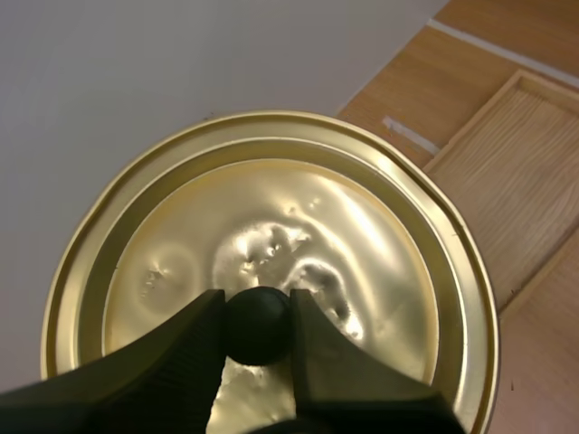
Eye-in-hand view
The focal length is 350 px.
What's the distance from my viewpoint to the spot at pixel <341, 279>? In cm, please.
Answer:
14 cm
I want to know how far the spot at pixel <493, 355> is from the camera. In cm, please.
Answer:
12 cm
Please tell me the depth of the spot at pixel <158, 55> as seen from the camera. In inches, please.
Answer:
10 in
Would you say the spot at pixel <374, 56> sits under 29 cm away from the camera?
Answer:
no
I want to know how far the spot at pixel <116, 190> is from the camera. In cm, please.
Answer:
14 cm
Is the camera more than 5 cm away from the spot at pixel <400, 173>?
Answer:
yes
